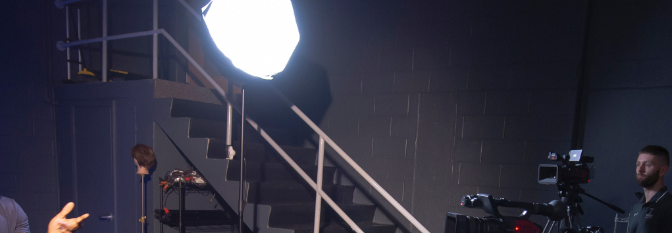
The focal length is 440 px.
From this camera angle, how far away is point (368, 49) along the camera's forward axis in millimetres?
4026

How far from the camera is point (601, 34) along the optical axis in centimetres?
315

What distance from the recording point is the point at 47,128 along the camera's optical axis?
3.91 meters

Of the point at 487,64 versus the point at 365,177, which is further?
the point at 487,64

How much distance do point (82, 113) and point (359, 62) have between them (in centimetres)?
258

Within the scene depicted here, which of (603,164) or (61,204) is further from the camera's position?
(61,204)

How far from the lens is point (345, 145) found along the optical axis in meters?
4.10

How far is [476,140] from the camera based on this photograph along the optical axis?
3465 millimetres

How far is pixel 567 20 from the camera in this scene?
3.22 metres

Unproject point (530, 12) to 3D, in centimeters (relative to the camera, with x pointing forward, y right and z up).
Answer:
(336, 141, 75)

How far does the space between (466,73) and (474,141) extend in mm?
541

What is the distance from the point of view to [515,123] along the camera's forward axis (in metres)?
3.35

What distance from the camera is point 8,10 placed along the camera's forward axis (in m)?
3.72

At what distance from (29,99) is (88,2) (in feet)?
3.63

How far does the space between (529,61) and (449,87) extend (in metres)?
0.60

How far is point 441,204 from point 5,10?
13.5 ft

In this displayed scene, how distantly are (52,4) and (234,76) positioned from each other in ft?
9.41

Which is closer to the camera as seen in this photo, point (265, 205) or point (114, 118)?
point (265, 205)

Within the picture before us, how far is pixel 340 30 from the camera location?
4195 mm

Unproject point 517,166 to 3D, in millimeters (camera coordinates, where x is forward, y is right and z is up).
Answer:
(3303, 1328, -373)

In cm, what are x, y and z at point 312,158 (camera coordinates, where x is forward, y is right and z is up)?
(420, -24, -42)
